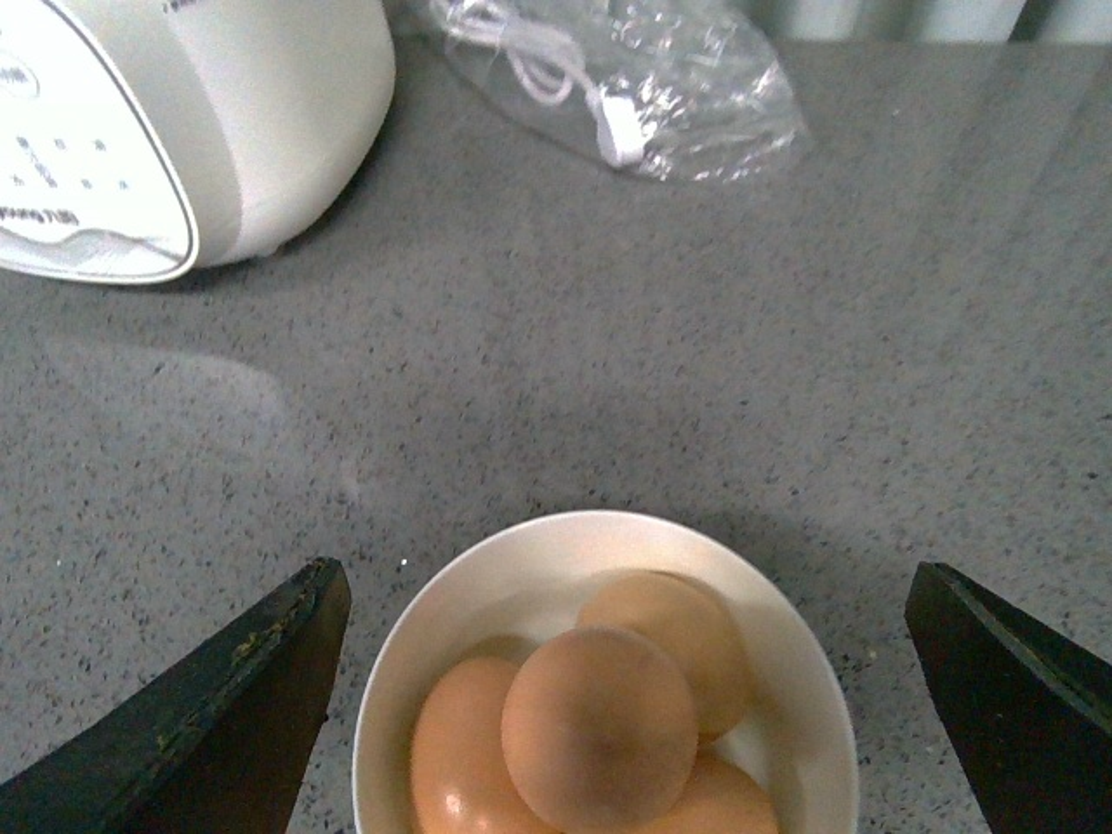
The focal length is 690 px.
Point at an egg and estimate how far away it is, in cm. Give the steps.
Position in the image: (600, 730)
Edge pixels: (503, 739), (694, 714)
Size in pixels = √((694 − 503)² + (739 − 714)²) = 193 px
Physical size ≈ 4.0 cm
Distance = focal length × physical size / size in pixels = 690 × 4.0 / 193 = 14.3 cm
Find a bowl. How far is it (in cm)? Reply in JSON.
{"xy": [508, 595], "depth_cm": 20.3}
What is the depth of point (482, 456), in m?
0.270
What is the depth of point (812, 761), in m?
0.168
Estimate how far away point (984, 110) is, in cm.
40.0
